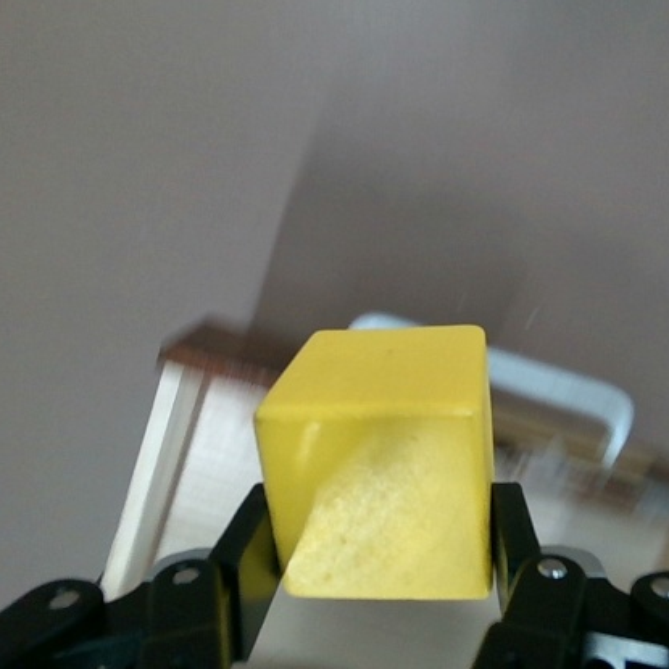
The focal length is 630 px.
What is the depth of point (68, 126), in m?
0.428
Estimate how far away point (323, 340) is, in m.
0.170
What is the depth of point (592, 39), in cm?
42.5
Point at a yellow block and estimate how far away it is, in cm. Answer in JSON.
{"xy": [376, 423], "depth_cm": 13.0}
